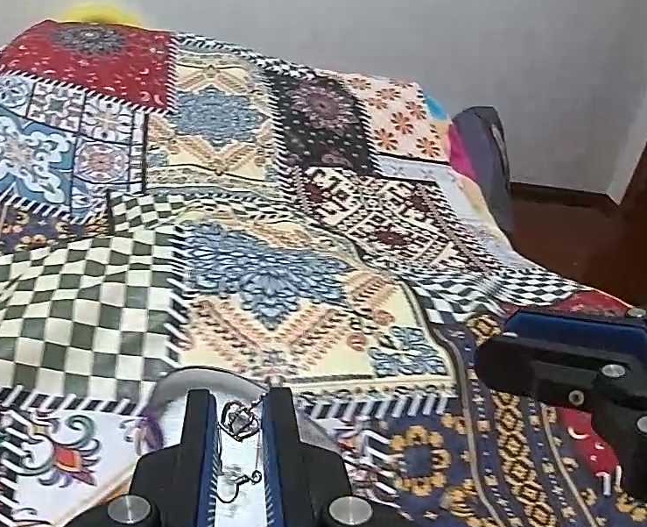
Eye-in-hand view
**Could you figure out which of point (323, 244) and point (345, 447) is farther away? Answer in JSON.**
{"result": "point (323, 244)"}

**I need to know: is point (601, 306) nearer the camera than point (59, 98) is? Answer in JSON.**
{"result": true}

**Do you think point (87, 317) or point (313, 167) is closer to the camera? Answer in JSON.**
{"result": "point (87, 317)"}

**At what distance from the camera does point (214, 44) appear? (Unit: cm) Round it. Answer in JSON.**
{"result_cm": 77}

